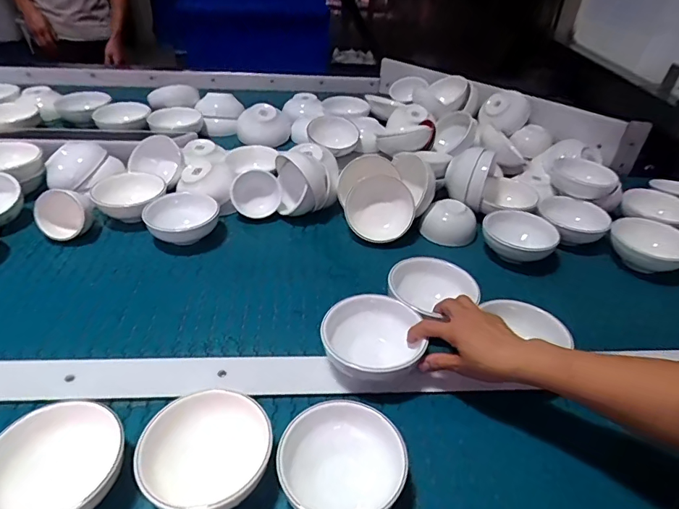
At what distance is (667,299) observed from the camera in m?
0.697

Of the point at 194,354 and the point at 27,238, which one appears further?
the point at 27,238

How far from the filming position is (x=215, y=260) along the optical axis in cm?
70.7

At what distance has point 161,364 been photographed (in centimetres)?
53.5

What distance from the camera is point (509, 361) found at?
44.9 centimetres

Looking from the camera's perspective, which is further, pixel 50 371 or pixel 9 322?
pixel 9 322

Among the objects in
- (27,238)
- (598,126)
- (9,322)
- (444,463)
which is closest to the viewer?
(444,463)

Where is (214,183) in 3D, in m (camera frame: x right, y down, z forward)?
(-0.217, -0.124, 0.800)

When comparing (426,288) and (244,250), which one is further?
(244,250)

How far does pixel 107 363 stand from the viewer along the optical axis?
0.532m

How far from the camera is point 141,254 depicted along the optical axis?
0.706 m

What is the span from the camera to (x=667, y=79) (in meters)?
0.976

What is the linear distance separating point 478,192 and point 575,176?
17.7 cm

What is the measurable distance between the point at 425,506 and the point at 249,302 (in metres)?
0.336

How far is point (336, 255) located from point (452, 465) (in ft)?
1.186

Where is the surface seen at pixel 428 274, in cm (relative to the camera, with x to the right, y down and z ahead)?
(12.4, 2.8, 64.4)

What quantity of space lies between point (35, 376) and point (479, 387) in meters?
0.503

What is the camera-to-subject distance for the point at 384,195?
31.17 inches

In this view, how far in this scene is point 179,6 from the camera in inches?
72.44

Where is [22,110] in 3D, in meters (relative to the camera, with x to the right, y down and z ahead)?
(-0.676, -0.307, 0.982)

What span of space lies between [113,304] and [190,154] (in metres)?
0.363

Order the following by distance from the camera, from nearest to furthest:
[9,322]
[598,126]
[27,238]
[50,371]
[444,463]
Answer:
1. [444,463]
2. [50,371]
3. [9,322]
4. [27,238]
5. [598,126]

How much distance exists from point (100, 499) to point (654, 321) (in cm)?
71.1
